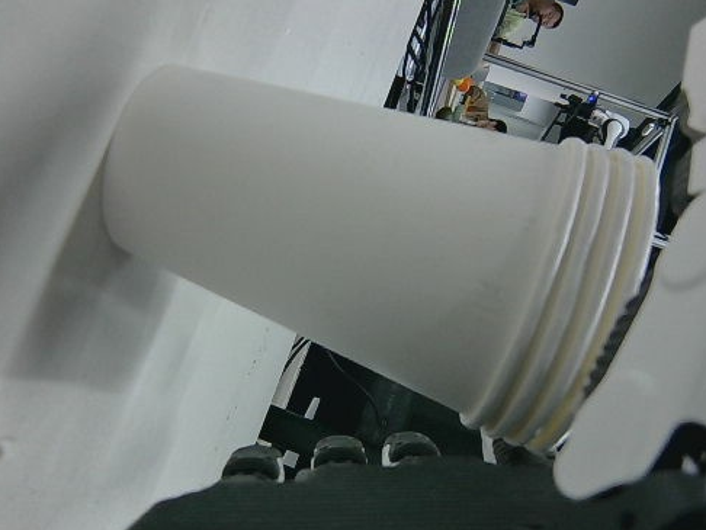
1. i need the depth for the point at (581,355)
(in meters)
0.142 m
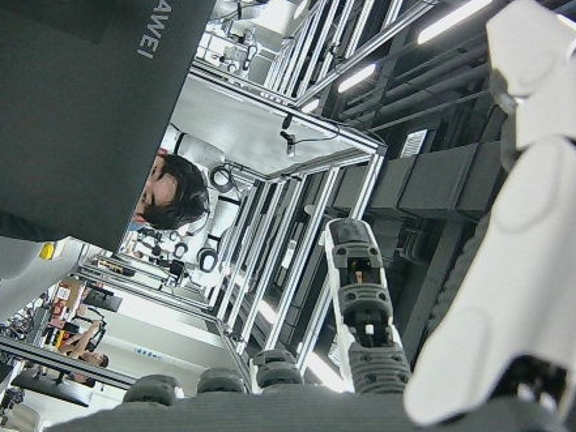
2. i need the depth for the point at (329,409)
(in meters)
0.093 m
